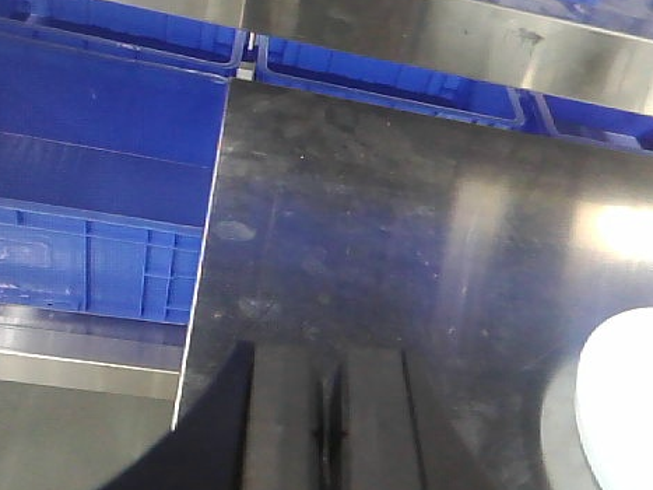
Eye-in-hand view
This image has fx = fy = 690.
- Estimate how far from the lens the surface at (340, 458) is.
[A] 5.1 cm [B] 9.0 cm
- B
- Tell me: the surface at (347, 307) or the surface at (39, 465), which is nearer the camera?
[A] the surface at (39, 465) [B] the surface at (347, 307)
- B
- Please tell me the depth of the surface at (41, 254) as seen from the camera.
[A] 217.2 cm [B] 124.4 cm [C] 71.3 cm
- C
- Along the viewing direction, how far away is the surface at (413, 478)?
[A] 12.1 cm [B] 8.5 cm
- B
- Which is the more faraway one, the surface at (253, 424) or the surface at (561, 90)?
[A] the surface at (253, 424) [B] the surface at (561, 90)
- B
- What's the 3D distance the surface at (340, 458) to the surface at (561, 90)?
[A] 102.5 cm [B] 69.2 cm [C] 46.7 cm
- C
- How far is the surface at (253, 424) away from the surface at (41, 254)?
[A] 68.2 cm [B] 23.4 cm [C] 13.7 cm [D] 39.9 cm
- A
